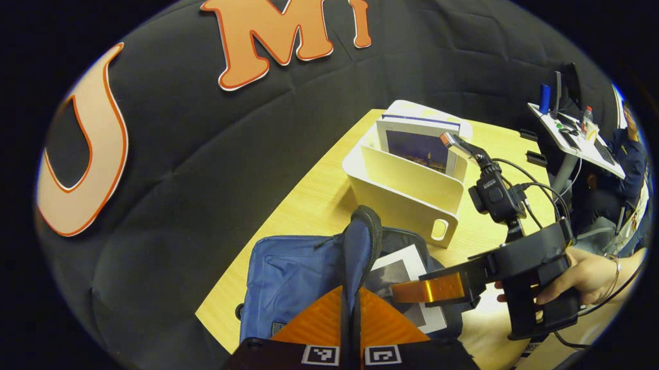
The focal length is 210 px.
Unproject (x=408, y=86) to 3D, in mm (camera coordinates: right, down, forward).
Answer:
(399, -598, 907)

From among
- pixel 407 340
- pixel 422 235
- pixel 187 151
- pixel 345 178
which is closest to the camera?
pixel 407 340

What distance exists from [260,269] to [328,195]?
12.65 inches

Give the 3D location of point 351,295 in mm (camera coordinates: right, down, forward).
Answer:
(13, 79, 112)

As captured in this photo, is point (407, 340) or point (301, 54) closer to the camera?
point (407, 340)

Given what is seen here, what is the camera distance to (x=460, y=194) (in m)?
0.359

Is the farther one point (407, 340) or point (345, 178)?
point (345, 178)

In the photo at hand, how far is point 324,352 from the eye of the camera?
0.178 feet

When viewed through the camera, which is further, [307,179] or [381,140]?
[307,179]

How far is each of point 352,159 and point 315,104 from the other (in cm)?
28.1

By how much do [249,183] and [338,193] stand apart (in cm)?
25.4

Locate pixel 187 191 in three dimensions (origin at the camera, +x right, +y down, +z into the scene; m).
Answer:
(-0.286, 0.006, 0.341)

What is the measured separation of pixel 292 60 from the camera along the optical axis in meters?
0.414

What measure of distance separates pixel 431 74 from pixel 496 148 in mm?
643

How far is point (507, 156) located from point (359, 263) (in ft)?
2.480

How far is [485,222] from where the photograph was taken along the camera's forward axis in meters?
0.392

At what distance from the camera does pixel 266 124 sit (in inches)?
18.01

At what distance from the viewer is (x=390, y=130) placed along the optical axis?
40.0 centimetres

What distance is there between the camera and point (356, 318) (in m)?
0.087

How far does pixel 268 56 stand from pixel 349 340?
51.7 cm

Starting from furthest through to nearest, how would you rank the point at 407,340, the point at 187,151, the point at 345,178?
1. the point at 345,178
2. the point at 187,151
3. the point at 407,340

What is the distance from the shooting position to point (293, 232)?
53.3 cm

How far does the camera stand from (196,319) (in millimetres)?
367
